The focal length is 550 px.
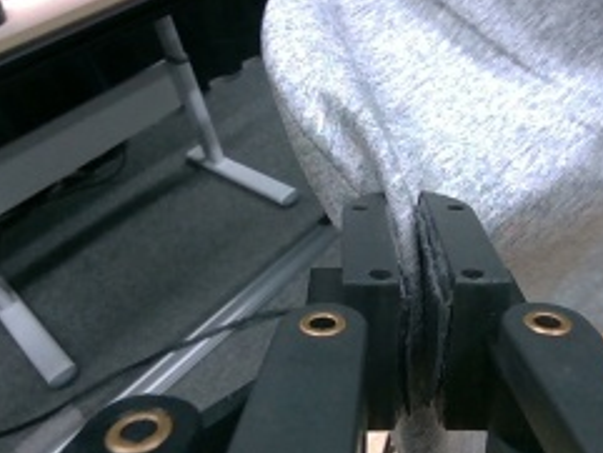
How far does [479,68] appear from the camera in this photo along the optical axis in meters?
0.157

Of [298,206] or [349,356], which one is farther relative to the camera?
[298,206]

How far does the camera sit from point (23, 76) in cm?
86.9

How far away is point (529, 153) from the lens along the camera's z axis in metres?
0.136

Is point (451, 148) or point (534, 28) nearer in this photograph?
point (451, 148)

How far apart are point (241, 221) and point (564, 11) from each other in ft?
5.065

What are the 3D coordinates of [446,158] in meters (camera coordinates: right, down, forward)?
(0.036, -0.017, 0.132)

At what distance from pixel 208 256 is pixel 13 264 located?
622mm

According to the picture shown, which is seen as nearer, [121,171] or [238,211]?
[238,211]

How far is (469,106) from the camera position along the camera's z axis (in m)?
0.147

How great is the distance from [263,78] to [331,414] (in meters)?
2.400

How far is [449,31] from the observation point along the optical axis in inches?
6.40

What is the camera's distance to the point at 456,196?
0.123 metres

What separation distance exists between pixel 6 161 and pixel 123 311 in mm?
472

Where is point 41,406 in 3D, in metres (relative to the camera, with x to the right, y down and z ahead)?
(-0.597, 0.420, 1.317)

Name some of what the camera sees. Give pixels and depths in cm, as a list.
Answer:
- grey cloth (511, 111): 14.7 cm

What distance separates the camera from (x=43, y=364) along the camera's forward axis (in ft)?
4.473

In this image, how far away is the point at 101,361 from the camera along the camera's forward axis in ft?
4.534
